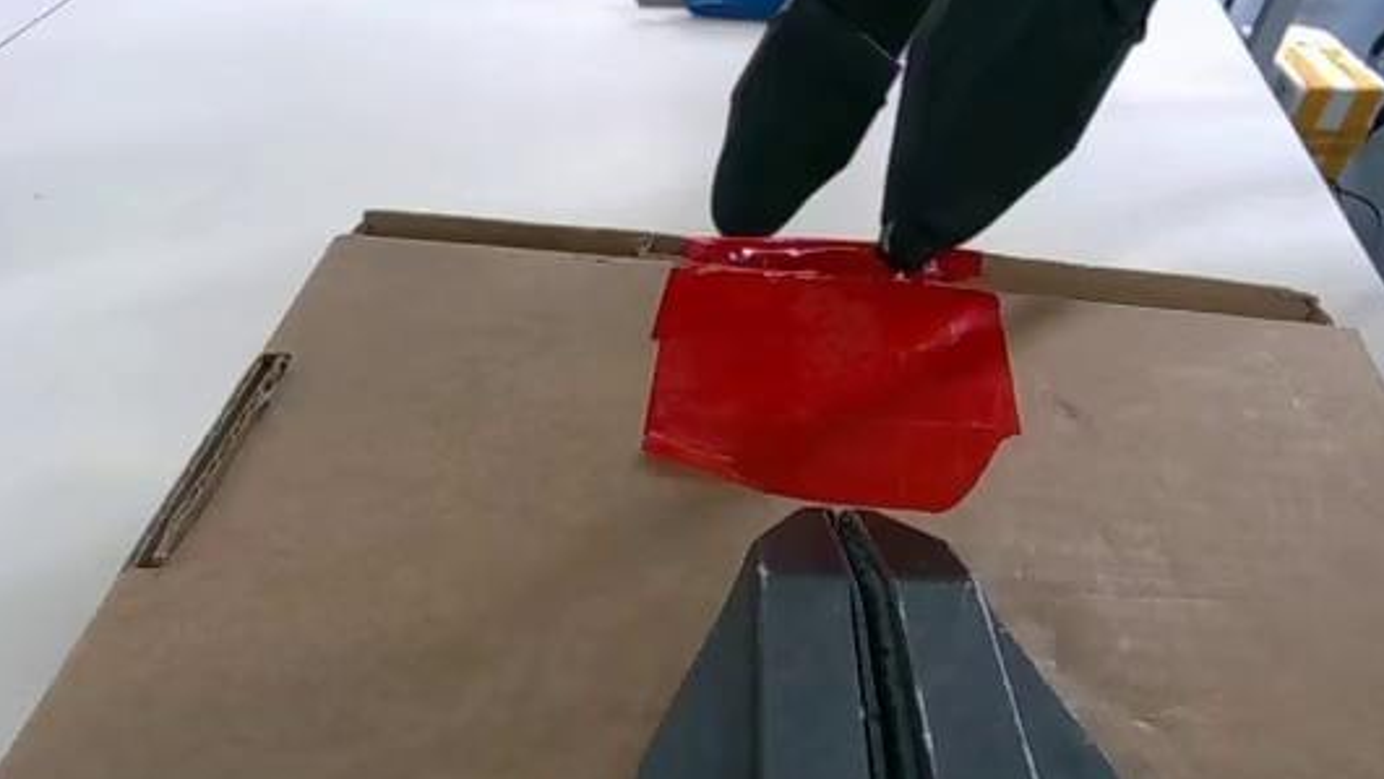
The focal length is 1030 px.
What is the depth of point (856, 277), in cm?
13.6
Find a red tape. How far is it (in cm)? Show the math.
Location: (819, 379)
Opposite edges: (657, 354), (1012, 391)
Apparent size = sqrt((1012 - 657)^2 + (391 - 354)^2) = 357 px
Physical size ≈ 4.3 cm
Distance = focal length * physical size / apparent size = 1030 * 4.3 / 357 = 12.4 cm
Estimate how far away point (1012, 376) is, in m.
0.127
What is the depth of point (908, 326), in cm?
12.9
